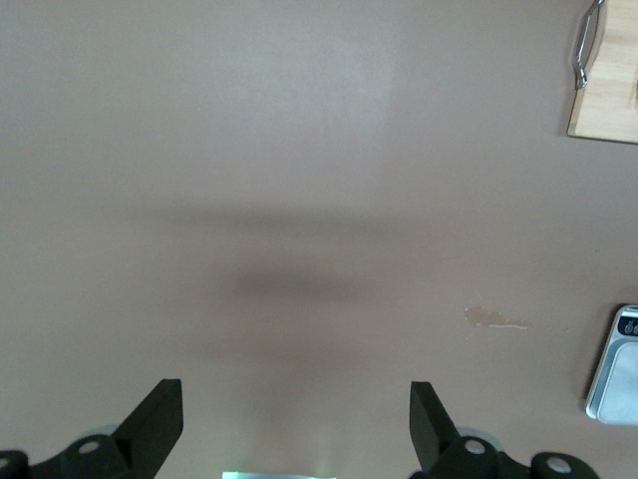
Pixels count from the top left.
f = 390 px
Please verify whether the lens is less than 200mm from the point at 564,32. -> No
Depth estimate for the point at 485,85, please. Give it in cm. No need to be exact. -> I'd say 50cm.
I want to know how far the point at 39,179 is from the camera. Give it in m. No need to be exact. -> The point at 39,179 sits about 0.51m away.
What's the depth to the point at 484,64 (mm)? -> I'd estimate 495mm.
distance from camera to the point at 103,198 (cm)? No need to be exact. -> The camera is 52cm from the point at 103,198.
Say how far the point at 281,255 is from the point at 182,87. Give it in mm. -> Just about 254mm.
